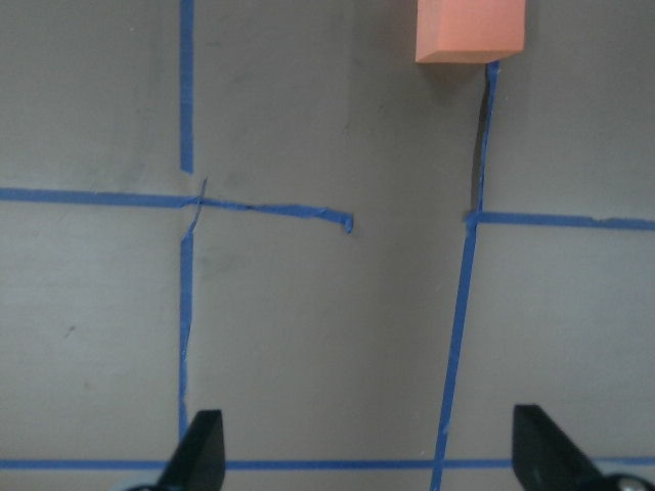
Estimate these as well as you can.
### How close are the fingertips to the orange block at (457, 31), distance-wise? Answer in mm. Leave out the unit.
261

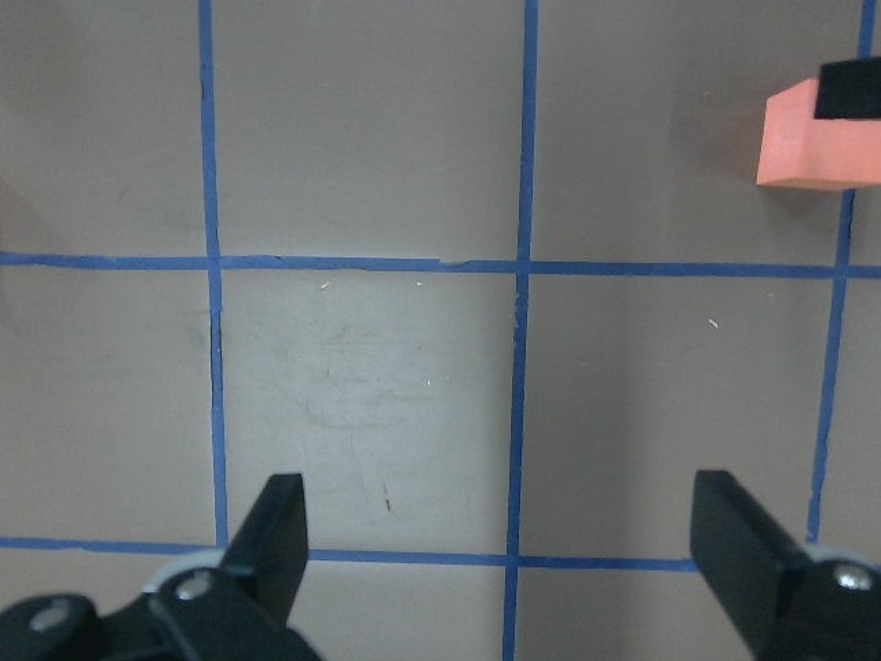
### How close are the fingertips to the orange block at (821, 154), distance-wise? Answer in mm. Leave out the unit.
378

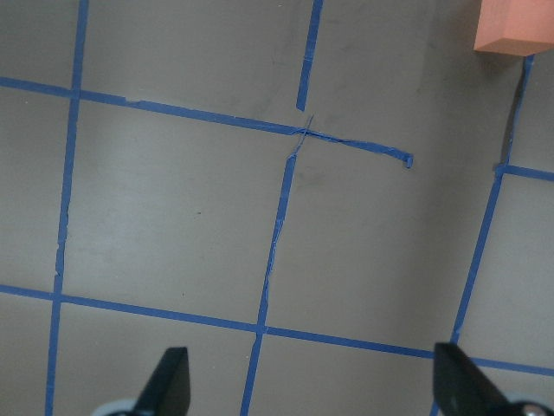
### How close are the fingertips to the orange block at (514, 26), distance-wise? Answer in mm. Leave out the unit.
377

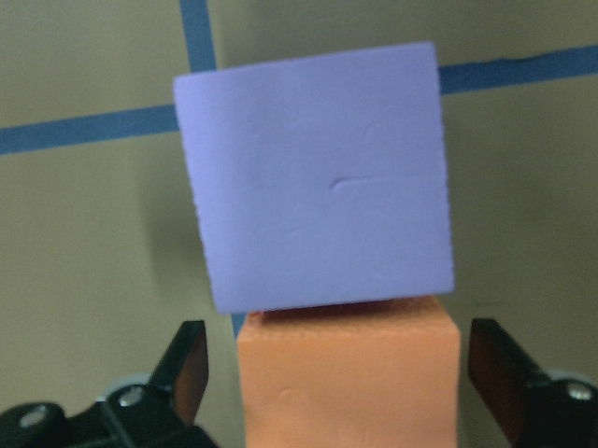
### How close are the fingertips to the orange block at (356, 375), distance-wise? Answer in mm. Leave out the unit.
45

